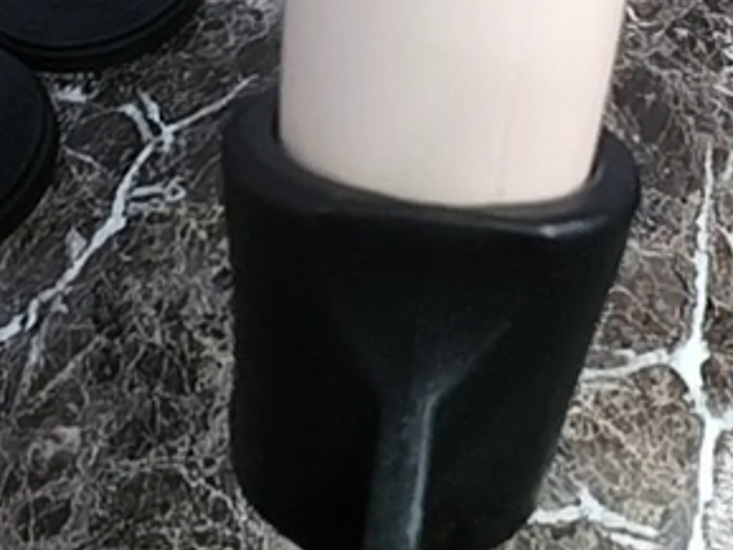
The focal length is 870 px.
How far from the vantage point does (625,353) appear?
0.298 meters

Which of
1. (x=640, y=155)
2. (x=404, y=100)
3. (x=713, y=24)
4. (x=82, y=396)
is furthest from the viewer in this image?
(x=713, y=24)

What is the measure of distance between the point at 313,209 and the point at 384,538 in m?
0.030

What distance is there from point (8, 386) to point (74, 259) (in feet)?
0.177

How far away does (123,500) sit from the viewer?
0.266 metres

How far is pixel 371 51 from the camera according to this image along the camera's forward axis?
71 millimetres

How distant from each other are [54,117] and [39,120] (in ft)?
0.033

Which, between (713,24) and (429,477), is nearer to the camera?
(429,477)

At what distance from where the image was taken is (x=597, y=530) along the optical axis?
0.874ft

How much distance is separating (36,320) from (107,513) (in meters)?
0.076

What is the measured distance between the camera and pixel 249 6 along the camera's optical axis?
376 mm

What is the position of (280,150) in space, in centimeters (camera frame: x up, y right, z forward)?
(1.2, -0.8, 8.0)

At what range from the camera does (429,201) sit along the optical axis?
75 mm

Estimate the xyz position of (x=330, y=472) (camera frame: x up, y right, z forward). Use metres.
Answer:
(-0.019, -0.003, 0.084)

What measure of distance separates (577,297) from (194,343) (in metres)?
0.230

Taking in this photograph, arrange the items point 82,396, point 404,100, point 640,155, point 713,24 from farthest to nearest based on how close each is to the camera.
1. point 713,24
2. point 640,155
3. point 82,396
4. point 404,100

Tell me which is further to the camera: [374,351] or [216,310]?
[216,310]

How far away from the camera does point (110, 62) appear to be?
0.352 meters

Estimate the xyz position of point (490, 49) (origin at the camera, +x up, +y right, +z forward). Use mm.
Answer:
(18, 10, 69)

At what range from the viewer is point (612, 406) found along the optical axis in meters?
0.288

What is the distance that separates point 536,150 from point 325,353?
26mm

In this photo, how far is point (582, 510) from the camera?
270mm

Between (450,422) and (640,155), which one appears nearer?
(450,422)
